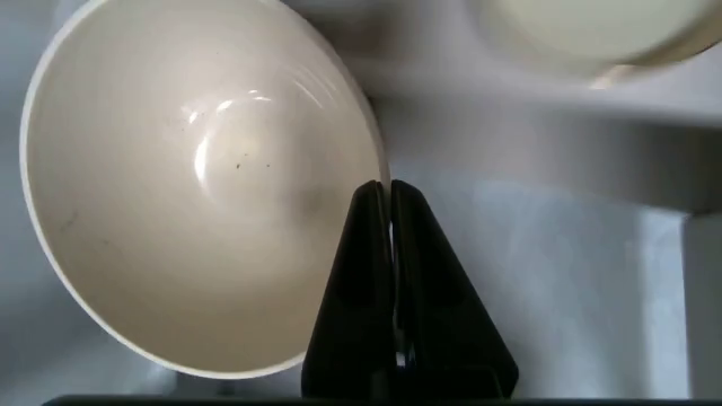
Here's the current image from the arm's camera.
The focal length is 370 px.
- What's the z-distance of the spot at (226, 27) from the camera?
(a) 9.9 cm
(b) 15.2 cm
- b
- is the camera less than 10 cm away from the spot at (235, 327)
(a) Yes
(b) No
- b
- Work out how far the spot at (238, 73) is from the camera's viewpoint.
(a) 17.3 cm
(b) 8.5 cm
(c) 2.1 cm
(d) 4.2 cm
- a
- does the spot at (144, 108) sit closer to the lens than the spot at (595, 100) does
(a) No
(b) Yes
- b
